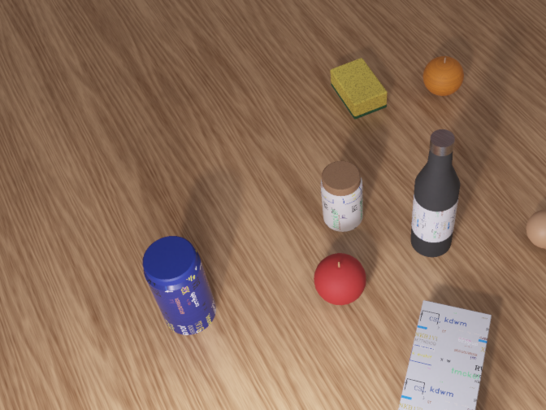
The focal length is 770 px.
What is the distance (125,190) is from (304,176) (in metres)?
0.29

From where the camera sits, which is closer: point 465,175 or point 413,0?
point 465,175

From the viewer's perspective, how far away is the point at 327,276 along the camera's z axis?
41.35 inches

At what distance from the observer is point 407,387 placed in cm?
96.8

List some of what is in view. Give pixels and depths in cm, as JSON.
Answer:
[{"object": "bottle", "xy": [435, 198], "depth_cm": 101.1}, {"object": "jar", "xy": [342, 196], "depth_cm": 109.4}]

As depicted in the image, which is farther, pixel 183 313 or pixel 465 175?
pixel 465 175

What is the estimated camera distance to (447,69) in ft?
4.14

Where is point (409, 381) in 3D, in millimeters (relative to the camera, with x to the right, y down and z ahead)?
(173, 223, 973)

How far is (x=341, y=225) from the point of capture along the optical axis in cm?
114.7

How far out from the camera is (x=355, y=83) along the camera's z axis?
129.5 centimetres

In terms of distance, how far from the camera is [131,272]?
3.813 ft

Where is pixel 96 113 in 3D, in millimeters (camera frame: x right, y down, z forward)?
(-316, -164, 1370)

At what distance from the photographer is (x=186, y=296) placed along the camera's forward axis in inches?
39.47

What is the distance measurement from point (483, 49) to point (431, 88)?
0.16 meters

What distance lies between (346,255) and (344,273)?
1.27 inches

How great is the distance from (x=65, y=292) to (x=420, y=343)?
1.740ft

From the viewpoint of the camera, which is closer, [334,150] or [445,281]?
[445,281]

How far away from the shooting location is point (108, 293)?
114.5 centimetres
